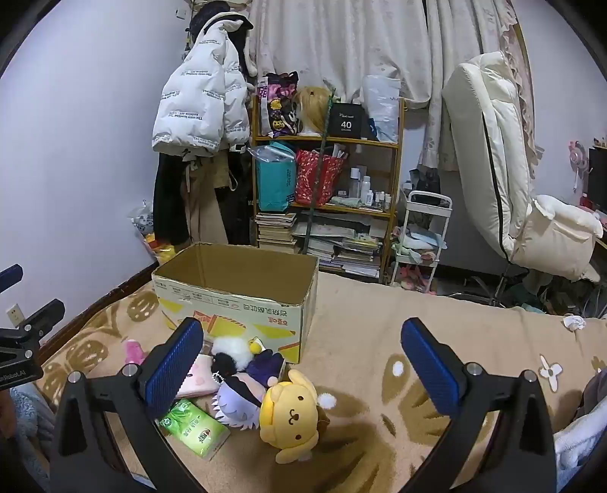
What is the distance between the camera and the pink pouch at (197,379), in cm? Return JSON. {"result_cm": 23.7}
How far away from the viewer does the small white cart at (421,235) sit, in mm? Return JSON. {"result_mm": 956}
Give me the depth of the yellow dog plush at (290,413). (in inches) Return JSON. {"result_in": 8.1}
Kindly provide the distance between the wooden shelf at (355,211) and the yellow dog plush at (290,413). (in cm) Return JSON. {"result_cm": 96.2}
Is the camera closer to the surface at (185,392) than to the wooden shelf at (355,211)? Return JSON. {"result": true}
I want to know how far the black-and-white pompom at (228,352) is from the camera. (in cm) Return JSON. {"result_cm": 27.3}
